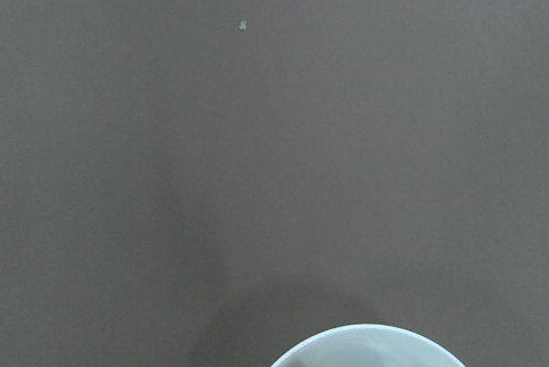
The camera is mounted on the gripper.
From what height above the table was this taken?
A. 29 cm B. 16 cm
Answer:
A.
